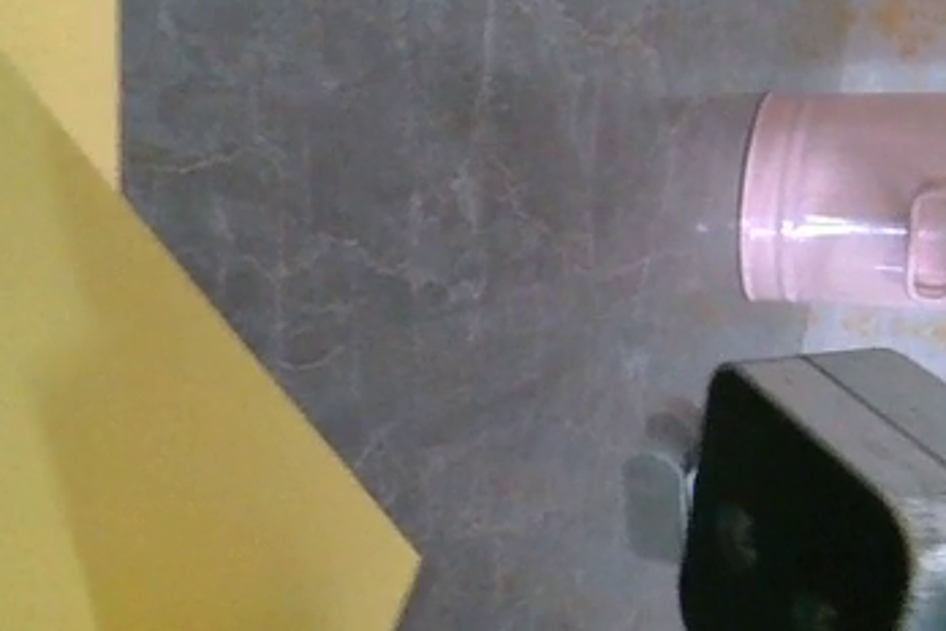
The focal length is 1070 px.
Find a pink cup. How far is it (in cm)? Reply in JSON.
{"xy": [895, 202], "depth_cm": 40.6}
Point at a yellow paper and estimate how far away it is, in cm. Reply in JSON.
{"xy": [55, 523], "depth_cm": 9.6}
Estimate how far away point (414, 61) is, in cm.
18.8
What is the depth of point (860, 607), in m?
0.109
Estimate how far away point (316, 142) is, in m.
0.165
